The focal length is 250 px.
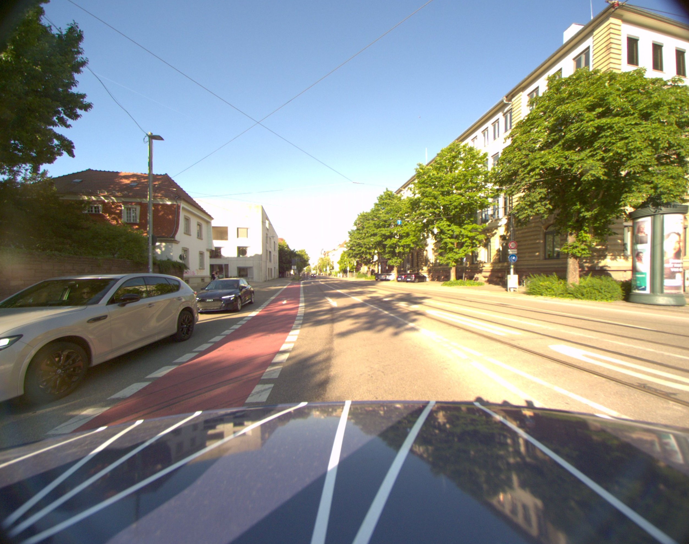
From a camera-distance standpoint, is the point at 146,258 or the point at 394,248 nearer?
the point at 146,258

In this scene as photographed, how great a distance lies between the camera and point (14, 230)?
1067 centimetres

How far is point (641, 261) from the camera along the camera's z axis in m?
11.2

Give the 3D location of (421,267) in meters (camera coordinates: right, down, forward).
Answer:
(13.82, -0.74, 44.62)

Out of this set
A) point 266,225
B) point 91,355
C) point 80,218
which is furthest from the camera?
point 266,225

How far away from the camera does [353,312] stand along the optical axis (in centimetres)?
1056

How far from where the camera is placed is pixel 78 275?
11416 mm

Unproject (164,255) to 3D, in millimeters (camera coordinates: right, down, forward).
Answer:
(-15109, -1346, 21200)

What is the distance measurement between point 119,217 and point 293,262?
53.7m

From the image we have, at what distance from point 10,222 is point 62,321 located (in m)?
13.1

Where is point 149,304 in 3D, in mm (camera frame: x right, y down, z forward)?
(-3967, 677, 5125)

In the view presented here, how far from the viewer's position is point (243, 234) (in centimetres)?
4426

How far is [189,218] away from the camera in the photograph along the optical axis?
24.7 m

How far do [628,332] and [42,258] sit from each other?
64.0 feet

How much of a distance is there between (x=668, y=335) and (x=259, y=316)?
12202 mm

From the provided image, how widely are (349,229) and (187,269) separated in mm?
41895

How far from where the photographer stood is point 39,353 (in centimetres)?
308

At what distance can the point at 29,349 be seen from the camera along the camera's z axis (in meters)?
3.01

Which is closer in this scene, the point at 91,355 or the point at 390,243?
the point at 91,355

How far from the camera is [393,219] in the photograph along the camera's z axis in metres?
38.4

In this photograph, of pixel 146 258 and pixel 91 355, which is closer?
pixel 91 355

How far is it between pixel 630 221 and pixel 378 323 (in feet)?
45.6

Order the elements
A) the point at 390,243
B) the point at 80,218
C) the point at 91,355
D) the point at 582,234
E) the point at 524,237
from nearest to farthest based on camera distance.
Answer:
the point at 91,355
the point at 80,218
the point at 582,234
the point at 524,237
the point at 390,243
